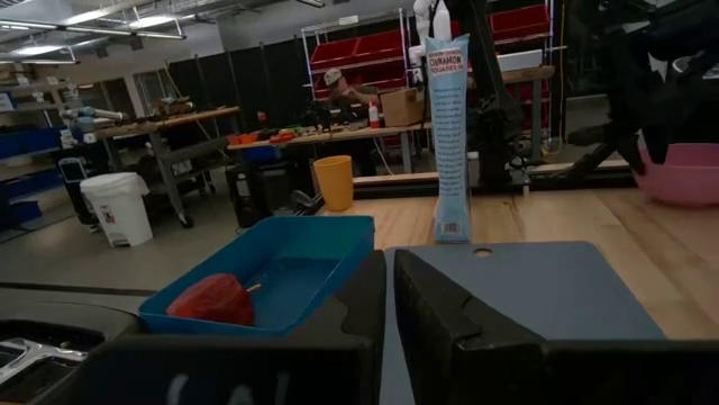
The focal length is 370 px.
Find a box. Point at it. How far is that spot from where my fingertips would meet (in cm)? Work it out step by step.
Where the fingertips would meet: pixel (395, 270), depth ≈ 11.0 cm
Box: pixel (402, 102), depth ≈ 266.2 cm
Ahead = object depth - fingertip depth = 266.2 - 11.0 = 255.2 cm
Right of the fingertips ≈ 28.8 cm
Down from the fingertips ≈ -77.5 cm
Distance = sqrt(ahead^2 + right^2 + down^2) = sqrt(255.2^2 + 28.8^2 + (-77.5)^2) = 268.3 cm
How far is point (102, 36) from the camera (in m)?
4.859
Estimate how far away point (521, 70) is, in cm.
234.9
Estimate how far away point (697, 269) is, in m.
0.397
